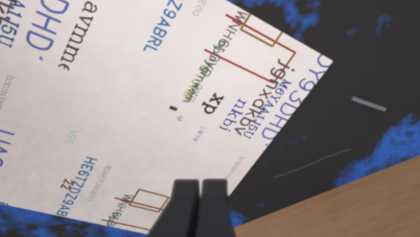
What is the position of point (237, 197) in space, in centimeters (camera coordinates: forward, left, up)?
(33.4, -2.4, -6.9)

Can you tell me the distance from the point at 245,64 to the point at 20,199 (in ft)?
0.64

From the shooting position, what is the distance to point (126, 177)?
0.30 metres

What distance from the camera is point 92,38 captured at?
0.23m

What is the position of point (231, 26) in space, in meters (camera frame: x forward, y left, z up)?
(0.241, -0.014, 0.058)

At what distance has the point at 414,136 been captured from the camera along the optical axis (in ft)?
1.07

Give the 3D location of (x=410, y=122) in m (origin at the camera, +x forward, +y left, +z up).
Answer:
(0.315, -0.171, -0.004)

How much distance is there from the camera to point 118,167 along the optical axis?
29.3cm

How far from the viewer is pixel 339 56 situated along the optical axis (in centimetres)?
26.6

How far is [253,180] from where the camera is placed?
325 mm

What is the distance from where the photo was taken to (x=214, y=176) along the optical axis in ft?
1.03

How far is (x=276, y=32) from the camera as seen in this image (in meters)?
0.25

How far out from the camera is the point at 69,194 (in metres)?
0.30
